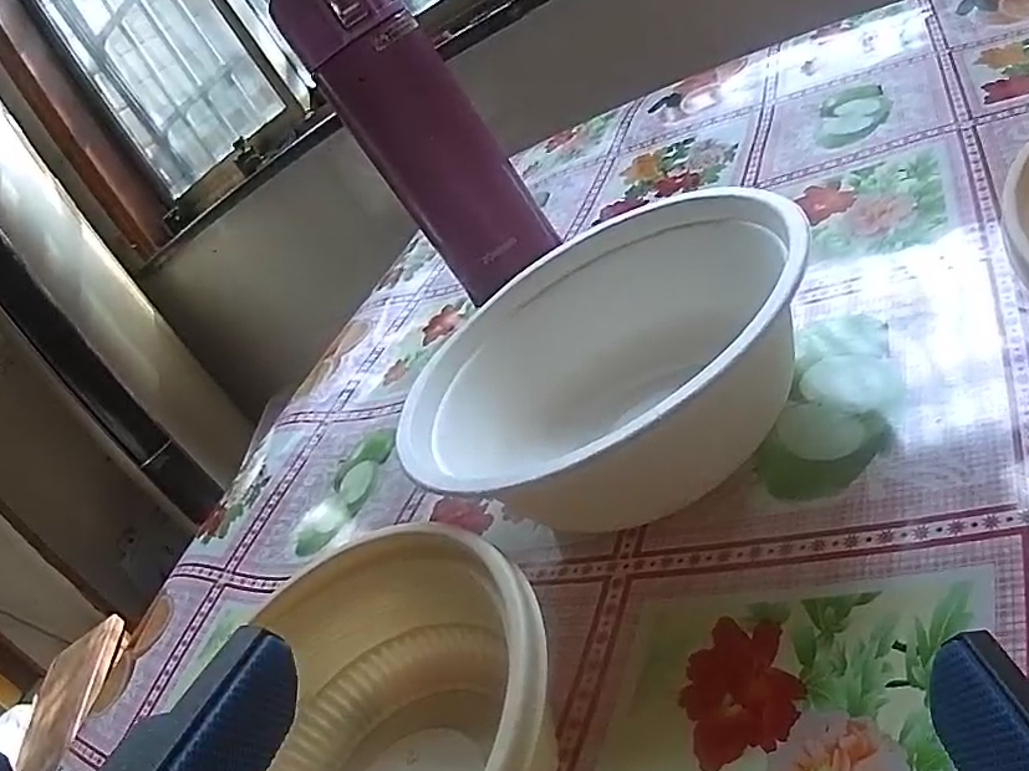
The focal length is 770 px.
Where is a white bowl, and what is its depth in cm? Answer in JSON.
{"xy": [626, 372], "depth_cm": 30.0}
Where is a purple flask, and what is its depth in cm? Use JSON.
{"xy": [336, 8], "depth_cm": 31.7}
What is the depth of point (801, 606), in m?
0.187
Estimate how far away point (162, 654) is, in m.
0.330
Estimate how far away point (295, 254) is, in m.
1.668
